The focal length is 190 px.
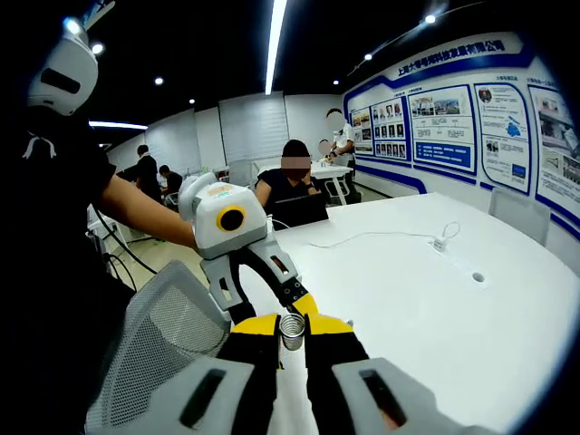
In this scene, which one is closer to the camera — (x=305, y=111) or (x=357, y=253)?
(x=357, y=253)

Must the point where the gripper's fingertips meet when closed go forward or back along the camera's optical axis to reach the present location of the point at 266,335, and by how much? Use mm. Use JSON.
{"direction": "back", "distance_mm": 48}

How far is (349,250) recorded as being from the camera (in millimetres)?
544

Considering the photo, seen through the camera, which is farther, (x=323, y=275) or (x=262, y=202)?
(x=262, y=202)

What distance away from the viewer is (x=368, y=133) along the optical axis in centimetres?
354.8

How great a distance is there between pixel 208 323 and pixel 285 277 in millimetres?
256

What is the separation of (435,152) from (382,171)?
1.517 meters

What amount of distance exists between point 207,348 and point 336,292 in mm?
294

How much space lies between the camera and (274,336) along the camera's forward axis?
7.6 centimetres

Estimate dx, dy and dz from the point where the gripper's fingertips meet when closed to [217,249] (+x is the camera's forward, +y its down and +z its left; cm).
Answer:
(5.5, -3.6, 8.1)

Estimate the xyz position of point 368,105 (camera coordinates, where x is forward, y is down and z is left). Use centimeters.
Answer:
(318.3, -246.7, -155.5)

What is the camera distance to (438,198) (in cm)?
87.5

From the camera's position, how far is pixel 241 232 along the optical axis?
0.185 m

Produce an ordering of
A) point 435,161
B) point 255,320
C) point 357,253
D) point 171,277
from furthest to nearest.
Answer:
point 435,161
point 357,253
point 171,277
point 255,320

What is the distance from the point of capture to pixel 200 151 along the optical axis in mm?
4181

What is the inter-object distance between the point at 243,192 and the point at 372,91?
13.403ft

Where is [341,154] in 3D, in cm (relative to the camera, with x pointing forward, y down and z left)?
(255.5, -100.3, -68.5)

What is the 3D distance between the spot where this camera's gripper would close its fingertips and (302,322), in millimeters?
14

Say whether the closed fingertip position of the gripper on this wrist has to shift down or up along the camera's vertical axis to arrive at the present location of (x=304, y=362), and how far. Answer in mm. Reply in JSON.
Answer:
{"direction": "down", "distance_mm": 158}

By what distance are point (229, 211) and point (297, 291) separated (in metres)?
0.097

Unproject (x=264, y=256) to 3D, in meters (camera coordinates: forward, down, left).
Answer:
(0.194, 0.033, 0.030)

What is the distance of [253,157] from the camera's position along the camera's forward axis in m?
4.487

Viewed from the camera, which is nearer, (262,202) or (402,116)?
(262,202)

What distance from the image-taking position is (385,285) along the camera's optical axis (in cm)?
38.0

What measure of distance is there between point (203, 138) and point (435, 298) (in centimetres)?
513.2

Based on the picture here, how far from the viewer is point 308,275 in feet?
1.512

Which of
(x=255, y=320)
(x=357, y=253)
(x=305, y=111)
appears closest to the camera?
(x=255, y=320)
